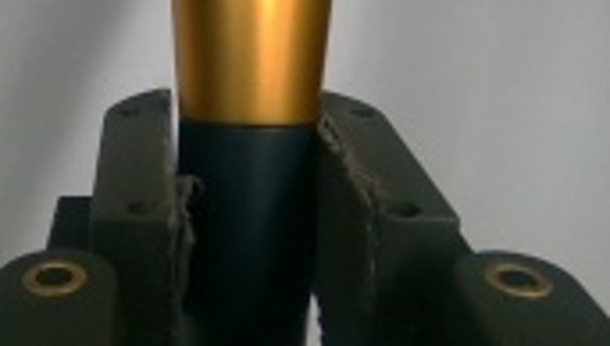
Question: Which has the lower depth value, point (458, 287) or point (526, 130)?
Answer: point (458, 287)

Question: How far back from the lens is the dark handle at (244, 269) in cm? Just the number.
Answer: 9.2

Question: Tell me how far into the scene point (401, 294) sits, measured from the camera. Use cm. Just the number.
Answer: 8.0

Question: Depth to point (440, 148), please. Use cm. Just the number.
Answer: 21.0

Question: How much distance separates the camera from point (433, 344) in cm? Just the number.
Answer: 7.9

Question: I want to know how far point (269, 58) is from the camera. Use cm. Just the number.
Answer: 8.4

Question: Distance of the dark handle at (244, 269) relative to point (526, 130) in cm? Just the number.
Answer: 14.3

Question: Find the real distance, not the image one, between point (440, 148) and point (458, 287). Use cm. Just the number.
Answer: 13.9

